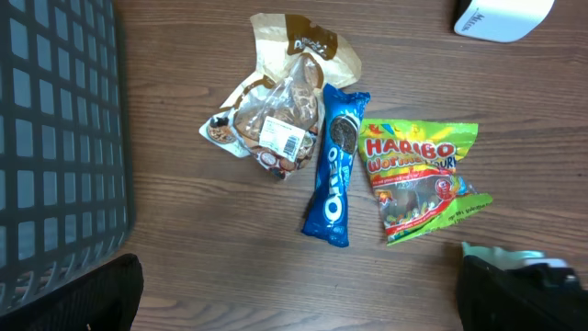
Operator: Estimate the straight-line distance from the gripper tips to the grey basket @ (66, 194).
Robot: 24.9 centimetres
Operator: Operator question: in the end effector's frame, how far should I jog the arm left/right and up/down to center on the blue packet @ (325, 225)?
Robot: right 3.6 centimetres and down 14.7 centimetres
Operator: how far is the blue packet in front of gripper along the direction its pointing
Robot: 21.7 centimetres
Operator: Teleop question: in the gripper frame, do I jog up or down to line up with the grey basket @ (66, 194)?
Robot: down
